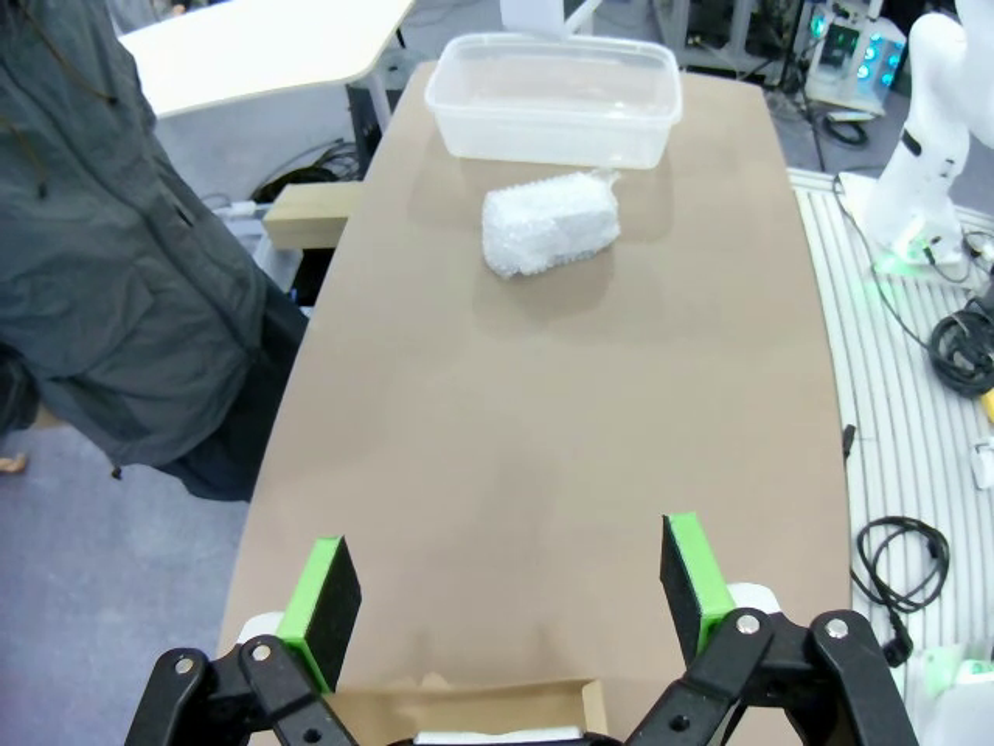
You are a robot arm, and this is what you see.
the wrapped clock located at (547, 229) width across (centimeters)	10
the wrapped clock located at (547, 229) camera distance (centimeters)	58
